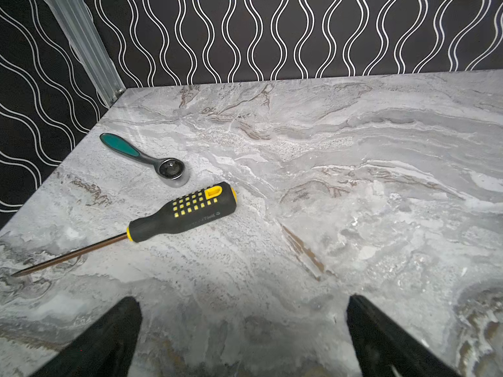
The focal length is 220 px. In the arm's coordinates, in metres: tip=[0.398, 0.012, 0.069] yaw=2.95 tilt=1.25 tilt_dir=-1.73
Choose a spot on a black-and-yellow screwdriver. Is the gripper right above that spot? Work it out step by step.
Black-and-yellow screwdriver: at (202, 206)
Going straight down, the gripper lands at: (251, 342)
Gap right in the picture ≈ -0.040 m
Gap up in the picture ≈ 0.089 m
Picture right, in the arm's axes = (cos(yaw), sin(yaw)) = (cos(2.95), sin(2.95)) = (-0.982, 0.190)
Picture up, in the arm's axes = (-sin(yaw), cos(yaw)) = (-0.190, -0.982)
Move = gap right × picture right + gap up × picture up = -0.040 × (-0.982, 0.190) + 0.089 × (-0.190, -0.982) = (0.022, -0.095) m
Target = tip + move = (0.398, 0.012) + (0.022, -0.095) = (0.420, -0.083) m
Distance to move = √(0.022² + (-0.095)²) = 0.098 m
Lined up (within 0.02 m)? 0.098 ≥ 0.02, so no
